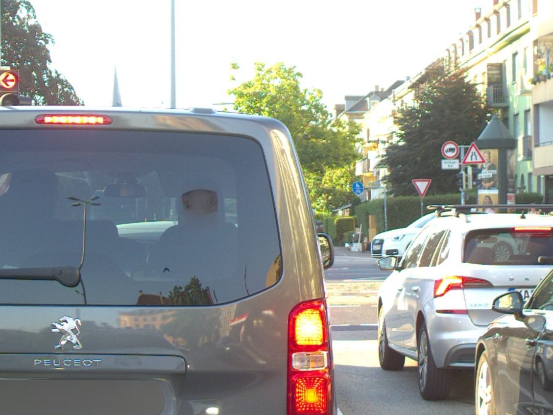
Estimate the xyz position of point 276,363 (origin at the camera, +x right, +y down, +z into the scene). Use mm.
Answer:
(-1, 515, 5562)

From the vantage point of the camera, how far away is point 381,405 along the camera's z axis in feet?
44.8

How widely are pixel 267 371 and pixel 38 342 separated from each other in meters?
0.77

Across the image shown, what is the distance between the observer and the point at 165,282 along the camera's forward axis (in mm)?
5602

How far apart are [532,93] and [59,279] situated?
239 feet

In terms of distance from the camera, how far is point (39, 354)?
217 inches

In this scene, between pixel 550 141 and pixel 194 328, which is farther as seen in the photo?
pixel 550 141

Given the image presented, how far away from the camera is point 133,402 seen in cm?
552

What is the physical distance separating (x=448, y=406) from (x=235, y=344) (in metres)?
8.34

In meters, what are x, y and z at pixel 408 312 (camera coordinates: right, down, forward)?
(1.23, 0.97, 15.67)

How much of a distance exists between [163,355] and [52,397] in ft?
1.31

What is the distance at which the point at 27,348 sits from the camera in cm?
551

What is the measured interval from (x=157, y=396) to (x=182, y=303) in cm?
32

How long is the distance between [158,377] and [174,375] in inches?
2.1

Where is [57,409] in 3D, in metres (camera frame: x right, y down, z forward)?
(-0.72, 0.66, 5.49)

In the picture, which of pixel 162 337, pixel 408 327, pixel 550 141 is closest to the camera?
pixel 162 337

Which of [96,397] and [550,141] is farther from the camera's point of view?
[550,141]

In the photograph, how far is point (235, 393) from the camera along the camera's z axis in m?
5.56

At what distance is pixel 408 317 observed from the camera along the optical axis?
15.6m

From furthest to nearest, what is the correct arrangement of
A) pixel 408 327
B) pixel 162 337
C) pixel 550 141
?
pixel 550 141 → pixel 408 327 → pixel 162 337

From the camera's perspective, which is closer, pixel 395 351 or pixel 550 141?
pixel 395 351

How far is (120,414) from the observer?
217 inches

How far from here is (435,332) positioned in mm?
14056
